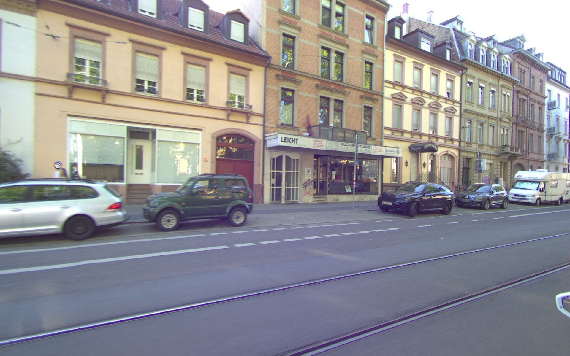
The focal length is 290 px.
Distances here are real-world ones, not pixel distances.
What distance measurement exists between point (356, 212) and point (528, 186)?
19.3m

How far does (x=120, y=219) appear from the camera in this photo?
8098mm

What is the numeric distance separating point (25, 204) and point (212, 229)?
4.49 m

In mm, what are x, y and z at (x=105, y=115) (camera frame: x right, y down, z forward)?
(-8220, -2830, 13241)

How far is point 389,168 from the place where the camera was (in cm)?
2366

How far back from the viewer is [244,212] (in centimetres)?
1012

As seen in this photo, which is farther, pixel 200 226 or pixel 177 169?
pixel 177 169

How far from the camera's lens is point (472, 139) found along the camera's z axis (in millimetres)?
30048

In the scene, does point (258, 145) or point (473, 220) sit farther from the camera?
point (258, 145)

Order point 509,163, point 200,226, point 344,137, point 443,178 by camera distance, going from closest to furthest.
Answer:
point 200,226 < point 344,137 < point 443,178 < point 509,163

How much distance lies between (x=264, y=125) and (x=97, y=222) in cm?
1131

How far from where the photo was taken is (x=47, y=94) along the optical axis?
39.7 ft

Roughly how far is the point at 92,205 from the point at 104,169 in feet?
24.0

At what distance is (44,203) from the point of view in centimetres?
711

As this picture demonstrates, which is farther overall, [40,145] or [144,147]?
[144,147]

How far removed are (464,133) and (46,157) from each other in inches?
1307

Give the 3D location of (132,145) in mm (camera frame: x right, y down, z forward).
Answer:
(-7796, -1690, 14722)

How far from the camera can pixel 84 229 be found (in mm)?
7605

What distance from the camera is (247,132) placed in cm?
1690

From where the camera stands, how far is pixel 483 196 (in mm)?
19326

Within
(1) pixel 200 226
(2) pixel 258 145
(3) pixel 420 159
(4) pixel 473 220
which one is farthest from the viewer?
(3) pixel 420 159

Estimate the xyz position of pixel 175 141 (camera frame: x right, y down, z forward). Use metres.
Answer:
(-5.72, -1.87, 14.88)

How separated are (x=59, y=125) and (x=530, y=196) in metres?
31.6
